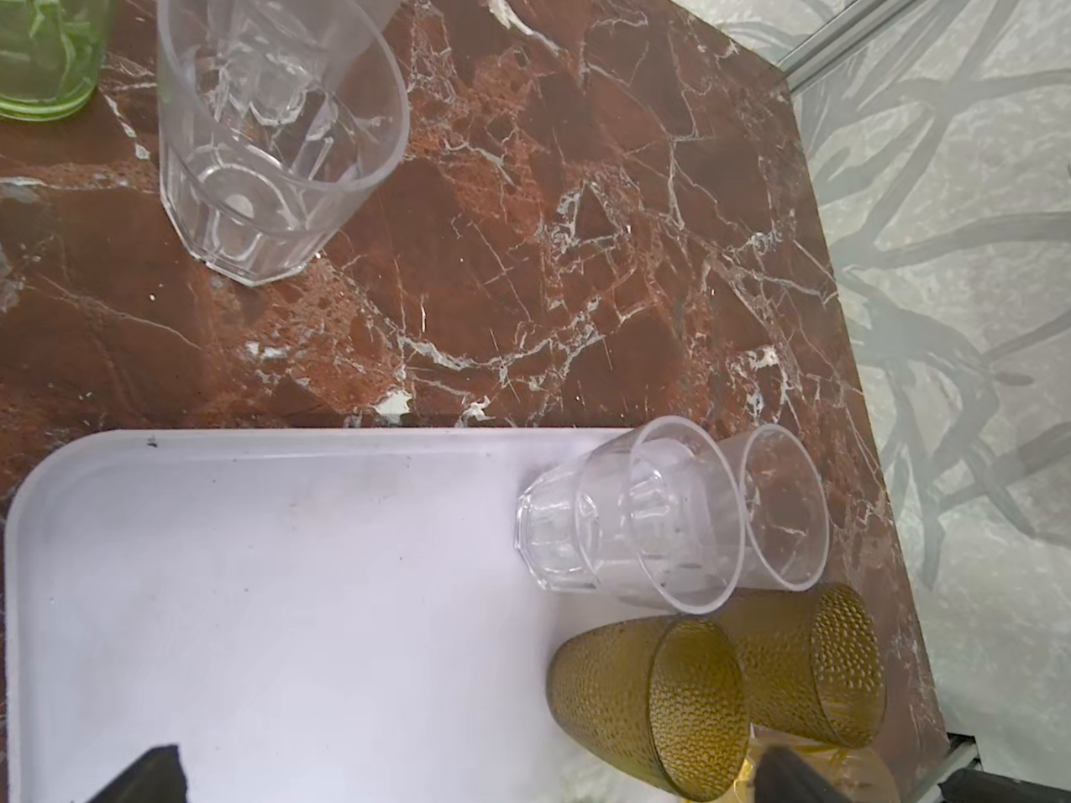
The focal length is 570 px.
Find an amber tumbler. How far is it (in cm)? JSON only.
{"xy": [643, 681], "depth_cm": 24.1}
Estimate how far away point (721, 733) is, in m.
0.259
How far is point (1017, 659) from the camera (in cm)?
56.3
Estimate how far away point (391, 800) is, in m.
0.248
